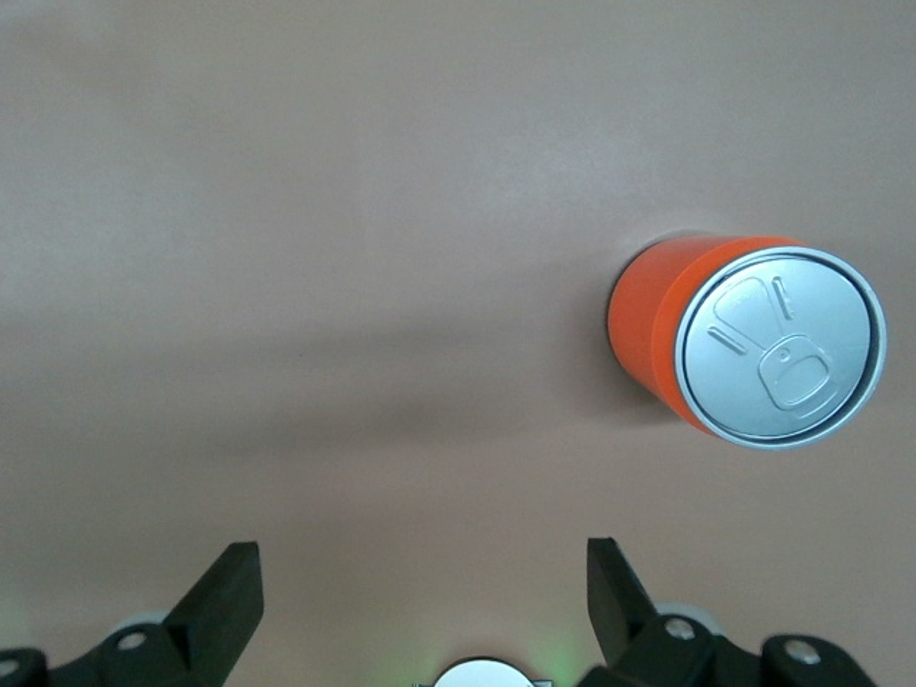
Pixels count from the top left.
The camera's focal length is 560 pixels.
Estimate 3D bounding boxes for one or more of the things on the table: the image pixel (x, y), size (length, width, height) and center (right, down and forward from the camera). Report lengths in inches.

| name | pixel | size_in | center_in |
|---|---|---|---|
| orange soda can | [766, 342] | [7.1, 6.3, 7.7] | [9.9, -0.6, 20.9] |

